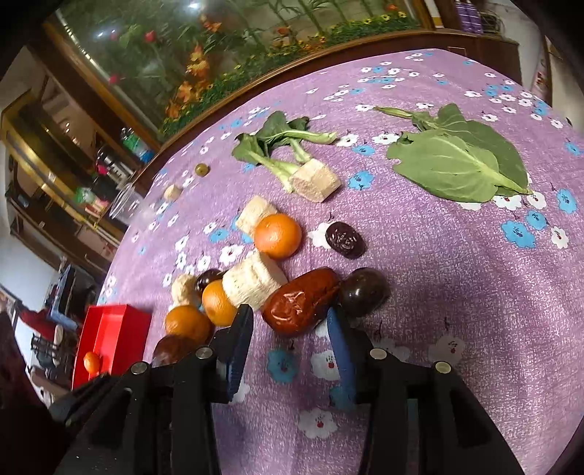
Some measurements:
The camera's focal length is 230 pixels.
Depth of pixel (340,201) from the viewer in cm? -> 17.1
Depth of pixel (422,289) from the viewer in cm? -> 10.8
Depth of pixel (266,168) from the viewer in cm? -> 25.2
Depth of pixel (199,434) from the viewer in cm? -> 4.0
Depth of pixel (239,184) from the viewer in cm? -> 26.3
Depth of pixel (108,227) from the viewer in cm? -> 160.8
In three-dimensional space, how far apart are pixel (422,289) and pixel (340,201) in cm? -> 9.4
